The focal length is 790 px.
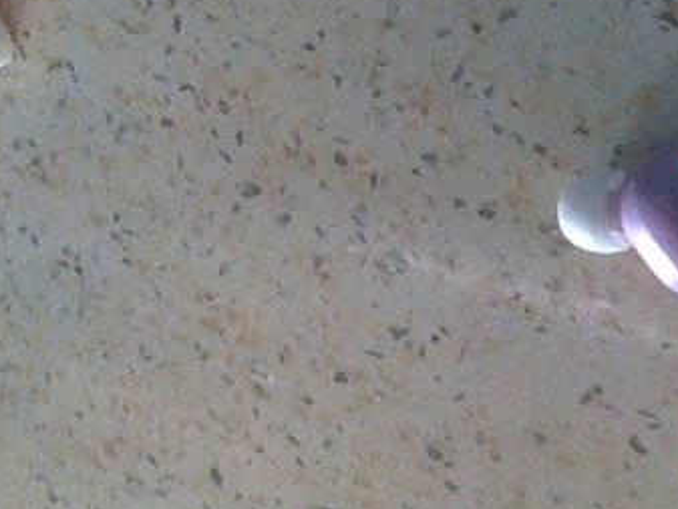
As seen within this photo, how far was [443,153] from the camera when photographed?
0.12 metres

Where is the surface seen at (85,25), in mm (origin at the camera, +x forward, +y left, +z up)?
(152, 47, 42)

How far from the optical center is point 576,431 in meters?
0.13

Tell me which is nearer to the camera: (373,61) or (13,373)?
(373,61)

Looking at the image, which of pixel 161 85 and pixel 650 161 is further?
pixel 161 85

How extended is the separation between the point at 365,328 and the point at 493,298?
0.03 meters

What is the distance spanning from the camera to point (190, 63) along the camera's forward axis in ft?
0.47

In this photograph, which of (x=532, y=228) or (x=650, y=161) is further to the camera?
(x=532, y=228)

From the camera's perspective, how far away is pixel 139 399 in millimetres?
184

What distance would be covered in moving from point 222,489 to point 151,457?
0.02 meters

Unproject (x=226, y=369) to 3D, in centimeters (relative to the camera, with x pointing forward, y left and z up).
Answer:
(16.7, 2.3, -2.4)

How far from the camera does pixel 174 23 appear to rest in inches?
5.60

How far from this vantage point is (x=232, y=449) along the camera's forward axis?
0.18 m

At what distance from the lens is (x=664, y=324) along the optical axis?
11.7cm

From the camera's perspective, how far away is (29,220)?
180mm

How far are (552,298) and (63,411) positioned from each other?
0.13m
